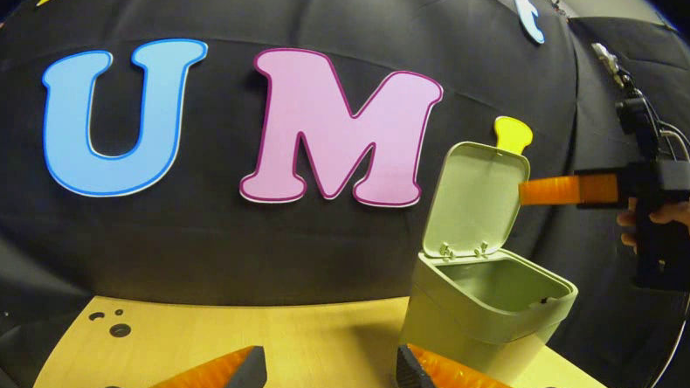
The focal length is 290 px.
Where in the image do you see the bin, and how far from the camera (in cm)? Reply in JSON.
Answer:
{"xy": [481, 315], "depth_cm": 24.3}

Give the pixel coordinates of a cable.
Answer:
(673, 350)

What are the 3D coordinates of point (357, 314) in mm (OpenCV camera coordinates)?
(34, 327, 618)

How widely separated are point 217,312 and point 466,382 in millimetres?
614

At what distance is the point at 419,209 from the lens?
587mm

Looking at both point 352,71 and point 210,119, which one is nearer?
point 210,119

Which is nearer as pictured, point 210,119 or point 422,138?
point 210,119

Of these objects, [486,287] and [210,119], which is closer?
[210,119]

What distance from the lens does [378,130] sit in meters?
0.503

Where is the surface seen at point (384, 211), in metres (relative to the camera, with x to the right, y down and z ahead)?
(0.080, 0.038, 0.560)

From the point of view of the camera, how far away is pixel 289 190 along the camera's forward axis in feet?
1.586

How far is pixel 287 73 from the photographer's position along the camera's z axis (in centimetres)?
41.9

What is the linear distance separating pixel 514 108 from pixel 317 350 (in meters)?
0.791

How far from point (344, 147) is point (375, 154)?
0.062 meters

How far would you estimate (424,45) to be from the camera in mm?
488

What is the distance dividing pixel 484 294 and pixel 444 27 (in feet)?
2.096

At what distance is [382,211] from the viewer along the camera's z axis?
0.560 m

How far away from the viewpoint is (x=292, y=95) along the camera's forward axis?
0.433 m

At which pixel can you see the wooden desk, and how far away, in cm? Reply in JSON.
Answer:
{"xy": [311, 359], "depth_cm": 44.1}

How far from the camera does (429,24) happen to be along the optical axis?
0.480 m
